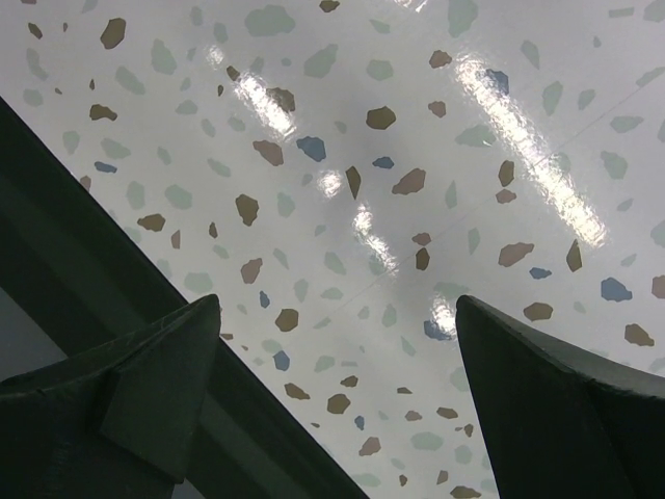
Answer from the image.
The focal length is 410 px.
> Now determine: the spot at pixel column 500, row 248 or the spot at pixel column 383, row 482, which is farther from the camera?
spot at pixel column 383, row 482
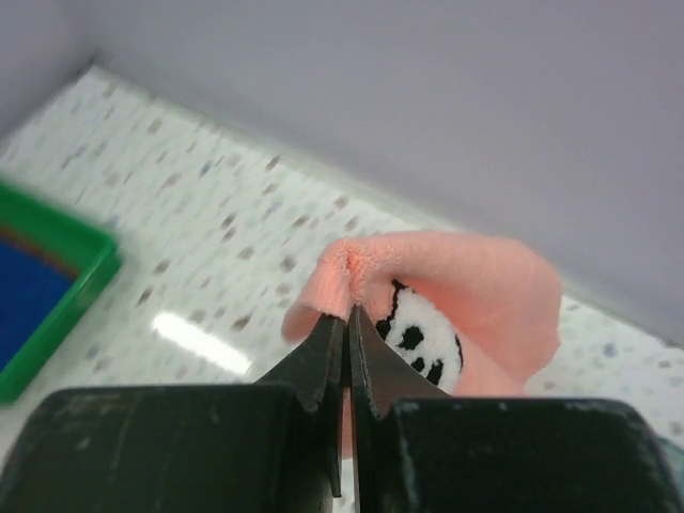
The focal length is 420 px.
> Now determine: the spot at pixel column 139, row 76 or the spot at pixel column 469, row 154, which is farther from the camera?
spot at pixel column 139, row 76
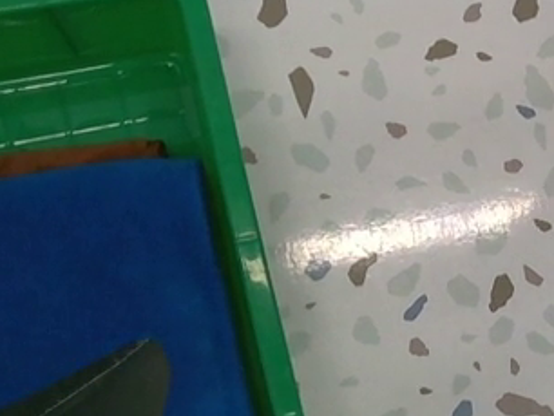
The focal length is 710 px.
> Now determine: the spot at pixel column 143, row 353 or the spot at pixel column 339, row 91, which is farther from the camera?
spot at pixel column 339, row 91
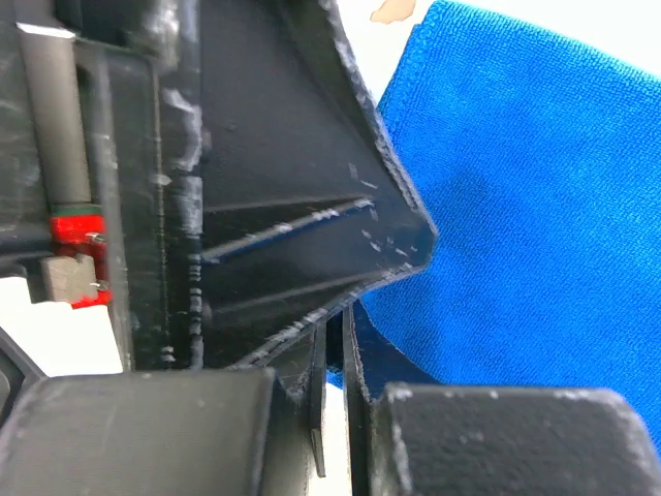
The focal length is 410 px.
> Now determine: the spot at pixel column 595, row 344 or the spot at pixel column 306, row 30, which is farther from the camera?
spot at pixel column 595, row 344
